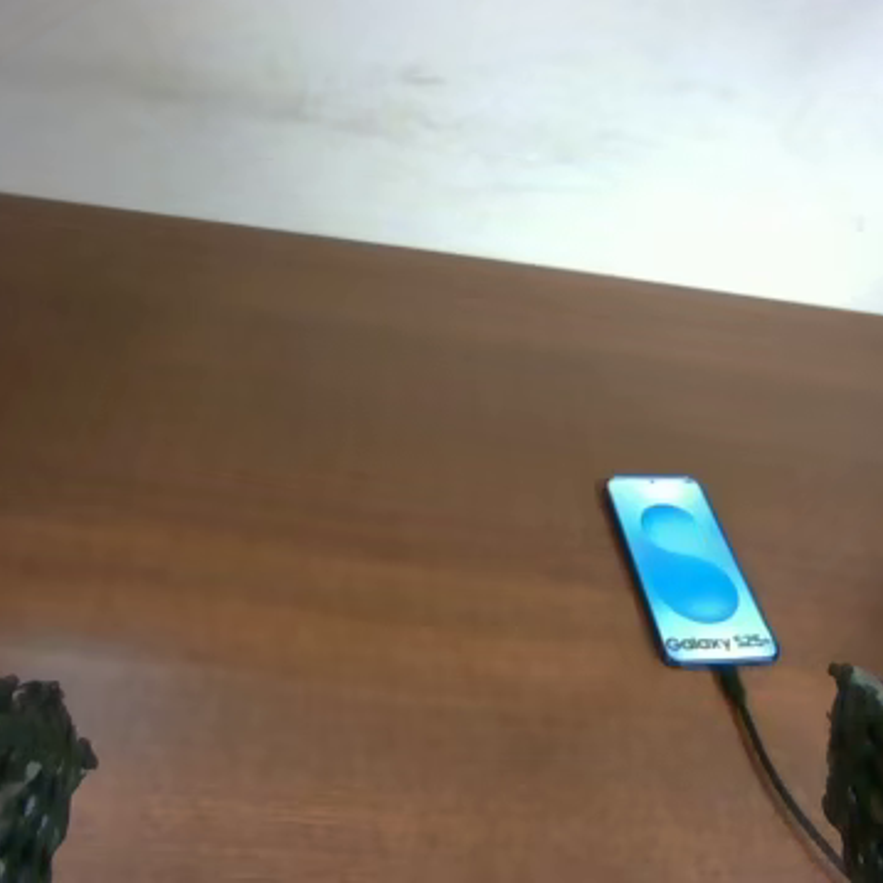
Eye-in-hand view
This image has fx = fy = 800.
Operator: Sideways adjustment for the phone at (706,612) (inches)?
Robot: Right: 6.2 inches.
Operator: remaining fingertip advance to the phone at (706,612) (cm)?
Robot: 33.7 centimetres.
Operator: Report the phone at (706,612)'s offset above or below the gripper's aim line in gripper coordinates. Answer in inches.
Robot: Down: 9.8 inches.
